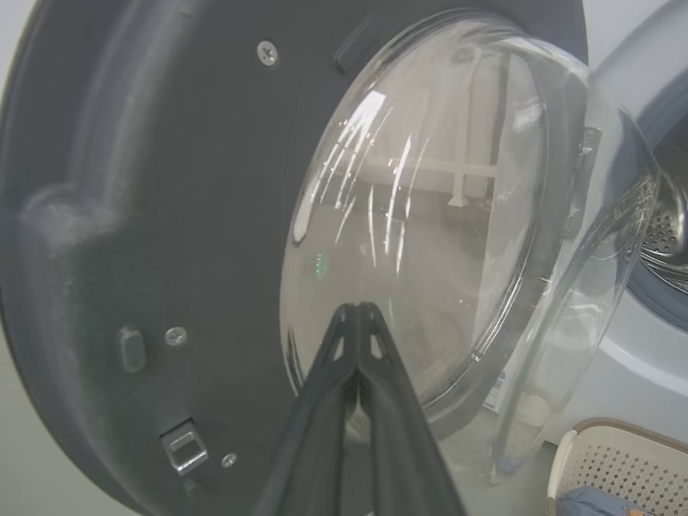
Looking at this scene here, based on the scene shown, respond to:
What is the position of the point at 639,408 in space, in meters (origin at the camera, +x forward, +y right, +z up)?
(0.437, 0.388, -0.200)

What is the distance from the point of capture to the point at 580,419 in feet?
1.618

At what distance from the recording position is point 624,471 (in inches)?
18.37

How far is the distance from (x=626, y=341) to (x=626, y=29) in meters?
0.358

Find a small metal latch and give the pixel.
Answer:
(185, 448)

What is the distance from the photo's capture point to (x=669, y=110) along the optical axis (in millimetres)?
302

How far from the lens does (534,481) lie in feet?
1.644

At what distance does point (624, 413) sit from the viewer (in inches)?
17.79

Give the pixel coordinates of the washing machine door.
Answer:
[160,216]

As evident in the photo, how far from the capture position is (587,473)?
48.2cm

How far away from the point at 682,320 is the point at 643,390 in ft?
0.360

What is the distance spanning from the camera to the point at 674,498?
435 millimetres

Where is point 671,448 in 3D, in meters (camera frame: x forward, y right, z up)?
(0.424, 0.425, -0.249)

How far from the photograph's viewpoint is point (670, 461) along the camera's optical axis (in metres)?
0.427
